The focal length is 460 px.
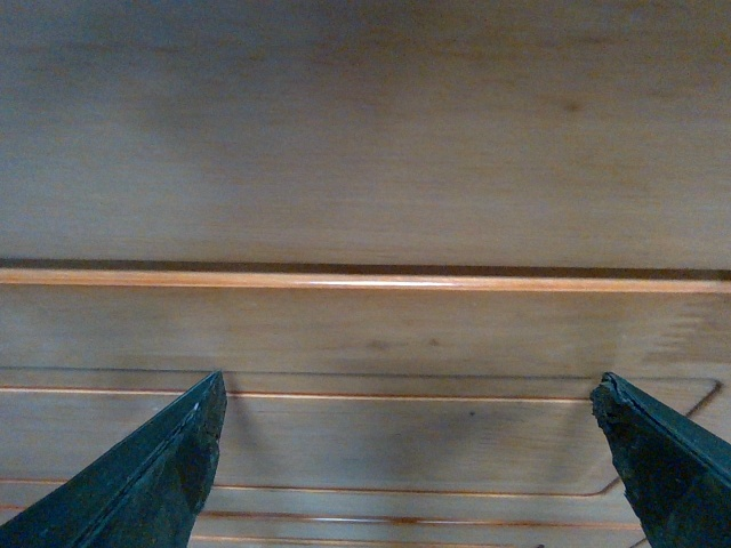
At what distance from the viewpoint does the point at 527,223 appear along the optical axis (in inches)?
2.79

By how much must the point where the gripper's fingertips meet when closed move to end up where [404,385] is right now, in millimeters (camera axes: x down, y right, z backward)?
(2, 1, -4)

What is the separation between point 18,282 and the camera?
0.08 meters

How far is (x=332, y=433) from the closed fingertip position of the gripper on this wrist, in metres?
0.03

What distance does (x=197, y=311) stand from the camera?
8.8cm

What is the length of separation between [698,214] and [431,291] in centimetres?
4.3

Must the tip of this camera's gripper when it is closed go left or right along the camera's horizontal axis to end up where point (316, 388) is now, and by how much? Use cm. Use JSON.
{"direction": "left", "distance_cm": 1.9}

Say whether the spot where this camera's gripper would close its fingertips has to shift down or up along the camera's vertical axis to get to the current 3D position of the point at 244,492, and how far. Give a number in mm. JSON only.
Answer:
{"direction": "down", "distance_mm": 52}

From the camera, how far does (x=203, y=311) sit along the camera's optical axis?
0.09 metres

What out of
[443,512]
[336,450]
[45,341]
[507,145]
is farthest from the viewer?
[443,512]

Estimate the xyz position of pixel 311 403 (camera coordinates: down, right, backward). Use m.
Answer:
(0.030, -0.013, -0.112)

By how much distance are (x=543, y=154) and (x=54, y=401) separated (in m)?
0.13

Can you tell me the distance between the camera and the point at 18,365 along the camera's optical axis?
0.343 feet

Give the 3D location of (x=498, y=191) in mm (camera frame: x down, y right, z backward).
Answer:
(-13, 19, -67)

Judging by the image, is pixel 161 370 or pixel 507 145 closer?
pixel 507 145

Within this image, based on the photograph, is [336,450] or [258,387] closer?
[258,387]

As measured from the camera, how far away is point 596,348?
0.09 meters

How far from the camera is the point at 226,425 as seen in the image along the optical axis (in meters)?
0.12

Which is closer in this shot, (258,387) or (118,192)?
(118,192)

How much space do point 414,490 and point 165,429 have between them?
101 millimetres

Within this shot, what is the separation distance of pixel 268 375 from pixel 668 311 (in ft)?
0.27

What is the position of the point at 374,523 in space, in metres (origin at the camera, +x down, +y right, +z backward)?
(0.099, 0.003, -0.184)

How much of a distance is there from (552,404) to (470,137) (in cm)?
7.5

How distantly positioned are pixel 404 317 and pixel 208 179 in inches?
1.68

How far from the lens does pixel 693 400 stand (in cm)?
10.7

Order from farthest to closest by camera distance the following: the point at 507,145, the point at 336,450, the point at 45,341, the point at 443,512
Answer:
the point at 443,512
the point at 336,450
the point at 45,341
the point at 507,145

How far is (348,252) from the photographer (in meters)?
0.08
